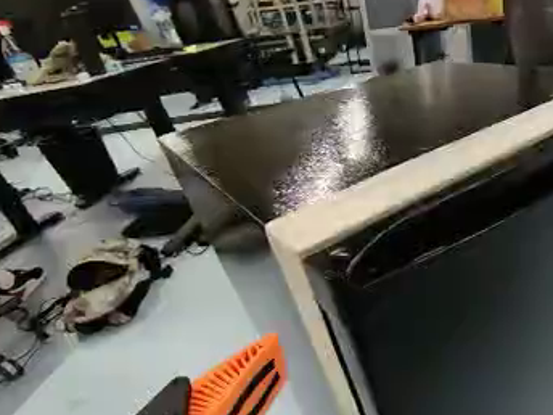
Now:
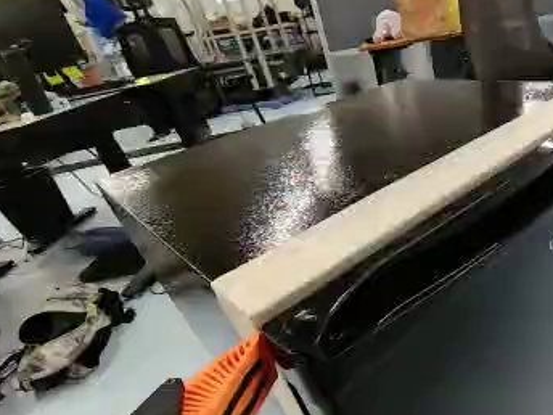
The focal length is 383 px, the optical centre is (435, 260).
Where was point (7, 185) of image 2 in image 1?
[58, 141]
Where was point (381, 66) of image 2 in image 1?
[420, 47]
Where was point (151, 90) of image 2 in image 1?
[198, 59]
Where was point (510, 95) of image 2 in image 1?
[543, 82]
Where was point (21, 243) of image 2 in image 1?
[69, 197]
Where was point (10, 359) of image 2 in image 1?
[56, 302]
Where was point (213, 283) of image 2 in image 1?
[265, 226]
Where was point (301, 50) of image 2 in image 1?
[341, 26]
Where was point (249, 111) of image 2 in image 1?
[289, 85]
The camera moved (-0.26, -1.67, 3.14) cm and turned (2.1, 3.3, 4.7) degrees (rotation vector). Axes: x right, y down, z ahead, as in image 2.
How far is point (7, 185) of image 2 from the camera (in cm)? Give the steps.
In image 1: (58, 141)
Lens distortion: too large to triangulate
Depth by eye ~ 227.2 cm
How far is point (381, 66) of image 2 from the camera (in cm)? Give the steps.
In image 1: (420, 47)
Lens distortion: small
Without the rotation = (420, 47) rotated by (-2.1, -3.3, -4.7) degrees = (382, 67)
Shift in x = 382 - 381 = 1 px, too small to triangulate
Depth by eye ~ 299.9 cm
